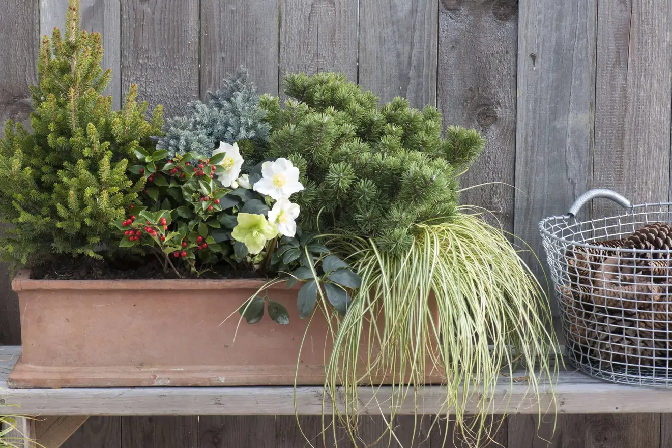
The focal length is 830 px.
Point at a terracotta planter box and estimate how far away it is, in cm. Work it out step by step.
Position in the image: (164, 335)
Endpoints: (24, 328), (441, 367)
Span in pixels = sqrt((441 - 24)^2 + (367 - 328)^2) = 419 px
Actual span: about 60.4 cm
Distance = focal length * actual span / span in pixels = 830 * 60.4 / 419 = 119.6 cm
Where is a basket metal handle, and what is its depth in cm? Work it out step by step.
Position in the image: (596, 195)
Endpoints: (571, 205), (624, 198)
Span in pixels = sqrt((624 - 571)^2 + (205 - 198)^2) = 53 px
Actual span: about 9.2 cm
Distance = focal length * actual span / span in pixels = 830 * 9.2 / 53 = 144.1 cm
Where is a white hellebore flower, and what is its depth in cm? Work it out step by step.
Position in the image: (279, 179)
Endpoints: (254, 187), (298, 173)
Span in pixels = sqrt((298 - 254)^2 + (187 - 173)^2) = 46 px
Actual span: about 6.4 cm
Distance = focal length * actual span / span in pixels = 830 * 6.4 / 46 = 115.5 cm
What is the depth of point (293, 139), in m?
1.18
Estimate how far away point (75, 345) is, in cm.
119.2
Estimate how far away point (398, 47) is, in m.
1.48
